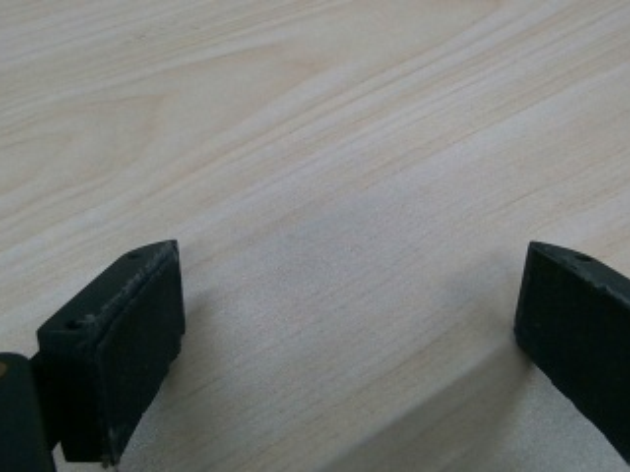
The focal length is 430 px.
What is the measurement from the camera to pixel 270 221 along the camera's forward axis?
0.12 m

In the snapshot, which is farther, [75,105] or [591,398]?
[75,105]

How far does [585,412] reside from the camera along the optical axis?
0.249ft

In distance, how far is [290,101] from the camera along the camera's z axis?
144mm

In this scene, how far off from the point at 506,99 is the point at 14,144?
0.535 feet

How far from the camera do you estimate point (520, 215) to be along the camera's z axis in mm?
125

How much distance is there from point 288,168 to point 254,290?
0.132ft

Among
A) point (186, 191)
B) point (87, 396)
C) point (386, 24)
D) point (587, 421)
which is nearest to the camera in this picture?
point (87, 396)

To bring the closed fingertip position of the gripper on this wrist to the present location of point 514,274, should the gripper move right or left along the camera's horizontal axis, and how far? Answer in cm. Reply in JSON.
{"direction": "right", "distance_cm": 4.6}

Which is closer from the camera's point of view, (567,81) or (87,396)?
(87,396)

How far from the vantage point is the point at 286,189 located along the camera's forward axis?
0.423 ft

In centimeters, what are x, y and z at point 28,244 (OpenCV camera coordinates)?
(-8.2, 0.3, 12.1)

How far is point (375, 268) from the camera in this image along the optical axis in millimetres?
118

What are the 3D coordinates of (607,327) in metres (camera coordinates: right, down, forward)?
(0.048, 0.015, 0.070)

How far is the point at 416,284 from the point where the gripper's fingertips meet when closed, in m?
0.02

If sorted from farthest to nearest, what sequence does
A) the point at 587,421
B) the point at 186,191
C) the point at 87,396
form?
1. the point at 186,191
2. the point at 587,421
3. the point at 87,396

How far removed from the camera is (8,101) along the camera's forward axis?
145 millimetres

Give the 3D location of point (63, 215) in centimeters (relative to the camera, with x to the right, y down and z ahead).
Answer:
(-7.4, -0.6, 12.5)

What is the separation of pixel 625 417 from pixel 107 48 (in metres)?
0.18

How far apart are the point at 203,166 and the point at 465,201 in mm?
80

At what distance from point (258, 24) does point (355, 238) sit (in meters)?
0.10

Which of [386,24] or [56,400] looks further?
[386,24]

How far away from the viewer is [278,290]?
0.378ft

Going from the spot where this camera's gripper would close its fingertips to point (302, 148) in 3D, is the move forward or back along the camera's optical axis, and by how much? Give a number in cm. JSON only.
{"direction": "forward", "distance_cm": 2.2}

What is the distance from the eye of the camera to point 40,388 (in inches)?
2.42

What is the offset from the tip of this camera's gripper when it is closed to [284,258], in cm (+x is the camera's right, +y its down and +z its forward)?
(-1.8, -0.1, 0.6)

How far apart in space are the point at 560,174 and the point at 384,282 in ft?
0.22
